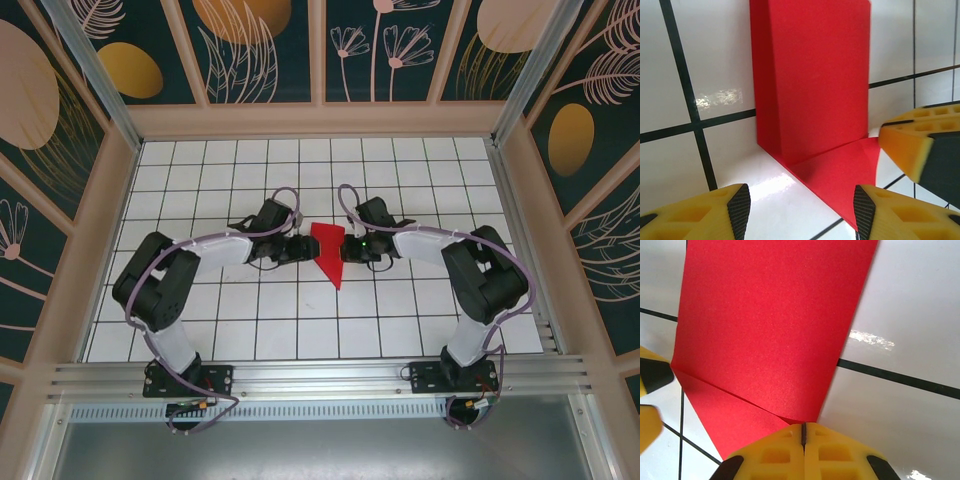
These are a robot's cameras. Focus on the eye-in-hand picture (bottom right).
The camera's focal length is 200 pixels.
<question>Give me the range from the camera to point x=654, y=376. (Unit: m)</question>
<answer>0.136 m</answer>
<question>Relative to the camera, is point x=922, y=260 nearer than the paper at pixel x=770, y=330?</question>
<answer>yes</answer>
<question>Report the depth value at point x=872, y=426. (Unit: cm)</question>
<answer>9.1 cm</answer>
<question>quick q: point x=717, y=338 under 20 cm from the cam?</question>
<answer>yes</answer>
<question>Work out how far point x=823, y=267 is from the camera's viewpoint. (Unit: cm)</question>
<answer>9.3 cm</answer>
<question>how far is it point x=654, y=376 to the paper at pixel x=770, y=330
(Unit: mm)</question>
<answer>92 mm</answer>
